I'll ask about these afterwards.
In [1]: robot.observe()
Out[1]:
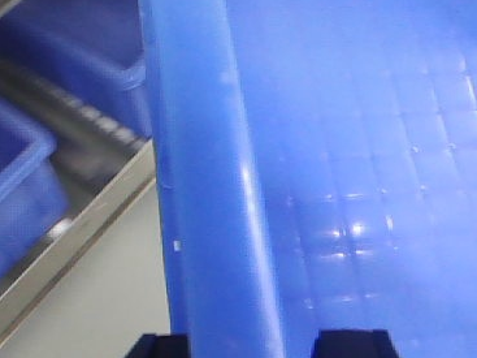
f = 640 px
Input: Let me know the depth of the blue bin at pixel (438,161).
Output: around 11.2 inches
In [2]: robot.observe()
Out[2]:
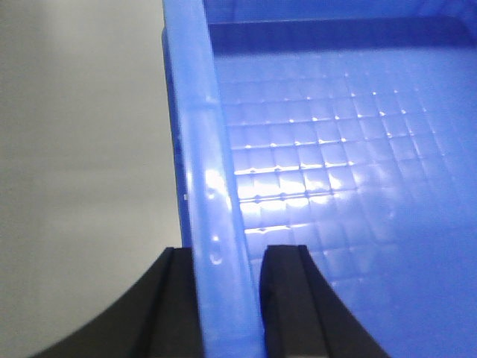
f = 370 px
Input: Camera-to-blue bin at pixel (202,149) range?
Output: around 4.0 inches
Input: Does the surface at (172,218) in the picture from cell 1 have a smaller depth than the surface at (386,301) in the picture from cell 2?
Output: yes
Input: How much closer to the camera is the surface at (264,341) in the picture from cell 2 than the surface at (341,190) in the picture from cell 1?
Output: 7.3 inches
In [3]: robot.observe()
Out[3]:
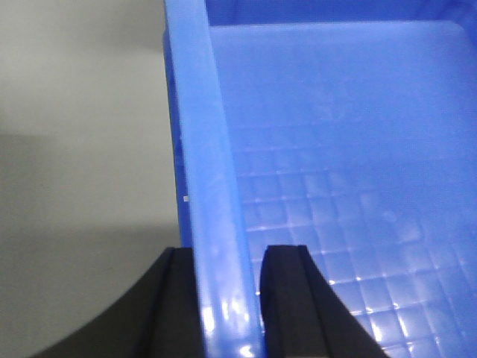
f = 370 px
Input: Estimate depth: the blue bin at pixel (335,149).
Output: around 11.7 inches
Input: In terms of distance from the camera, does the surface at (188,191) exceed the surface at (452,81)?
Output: no
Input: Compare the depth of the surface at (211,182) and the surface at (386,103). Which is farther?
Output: the surface at (386,103)
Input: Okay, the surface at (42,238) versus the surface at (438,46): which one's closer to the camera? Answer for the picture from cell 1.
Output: the surface at (438,46)
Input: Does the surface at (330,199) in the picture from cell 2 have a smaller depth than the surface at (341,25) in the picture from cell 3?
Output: yes
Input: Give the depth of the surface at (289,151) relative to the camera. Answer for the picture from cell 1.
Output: around 11.0 inches
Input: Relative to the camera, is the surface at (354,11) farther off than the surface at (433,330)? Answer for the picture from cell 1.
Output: yes
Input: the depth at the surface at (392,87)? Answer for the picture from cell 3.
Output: around 13.0 inches
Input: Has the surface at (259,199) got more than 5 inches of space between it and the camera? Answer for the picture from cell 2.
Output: yes
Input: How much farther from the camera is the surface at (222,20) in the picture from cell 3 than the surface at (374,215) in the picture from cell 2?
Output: 3.6 inches
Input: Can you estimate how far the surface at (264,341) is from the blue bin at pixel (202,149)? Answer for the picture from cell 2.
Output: around 2.0 inches
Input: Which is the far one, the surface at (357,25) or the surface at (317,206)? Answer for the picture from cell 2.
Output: the surface at (357,25)
